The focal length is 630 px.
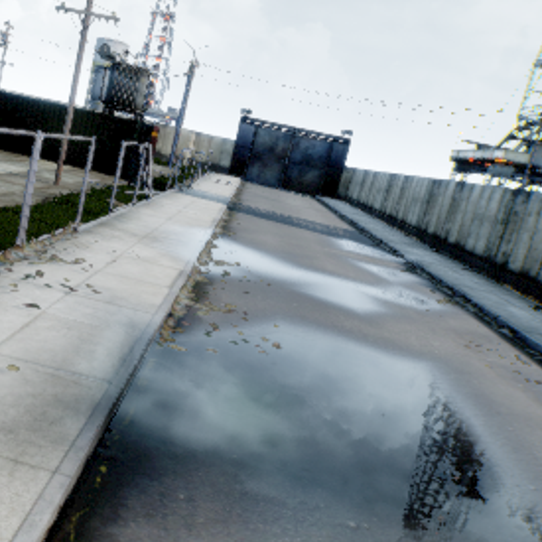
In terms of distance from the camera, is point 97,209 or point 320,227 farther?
point 320,227

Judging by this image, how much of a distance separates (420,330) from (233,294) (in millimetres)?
4112

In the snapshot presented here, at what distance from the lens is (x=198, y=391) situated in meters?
7.38

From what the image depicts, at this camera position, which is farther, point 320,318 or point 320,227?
point 320,227

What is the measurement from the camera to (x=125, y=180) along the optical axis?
30862mm

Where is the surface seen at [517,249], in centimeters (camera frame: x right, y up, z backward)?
(848, 78, -2447)

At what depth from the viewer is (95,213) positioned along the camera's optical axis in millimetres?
17876

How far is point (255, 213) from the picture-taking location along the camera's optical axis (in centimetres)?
3169

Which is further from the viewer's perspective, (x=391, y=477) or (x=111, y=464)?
(x=391, y=477)

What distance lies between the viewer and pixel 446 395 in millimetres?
9944

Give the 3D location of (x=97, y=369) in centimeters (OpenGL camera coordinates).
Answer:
(-190, -107, -663)

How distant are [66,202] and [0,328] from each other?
1146 cm

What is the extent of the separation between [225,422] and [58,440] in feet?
7.15

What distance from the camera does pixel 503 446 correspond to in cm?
846

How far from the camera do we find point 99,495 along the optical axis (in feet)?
15.6

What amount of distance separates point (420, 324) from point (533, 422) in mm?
5062

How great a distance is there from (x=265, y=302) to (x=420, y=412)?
4.70 metres

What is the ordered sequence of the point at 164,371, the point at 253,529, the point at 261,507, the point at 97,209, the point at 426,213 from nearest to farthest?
the point at 253,529
the point at 261,507
the point at 164,371
the point at 97,209
the point at 426,213

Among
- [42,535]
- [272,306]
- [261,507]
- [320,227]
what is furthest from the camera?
[320,227]

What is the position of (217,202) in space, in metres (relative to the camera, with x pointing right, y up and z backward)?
(-2.77, 3.38, -30.98)

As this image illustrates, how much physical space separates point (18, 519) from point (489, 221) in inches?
1026

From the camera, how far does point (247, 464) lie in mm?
5994

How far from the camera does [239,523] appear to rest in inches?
197
